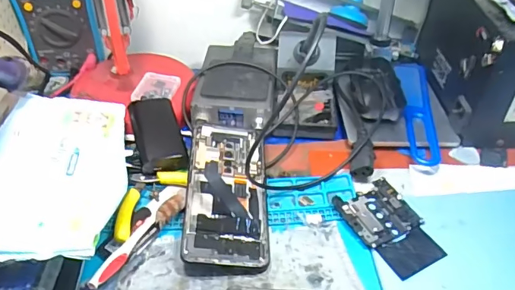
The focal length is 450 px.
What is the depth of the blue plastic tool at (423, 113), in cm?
51.6
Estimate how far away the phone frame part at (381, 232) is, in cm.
39.5
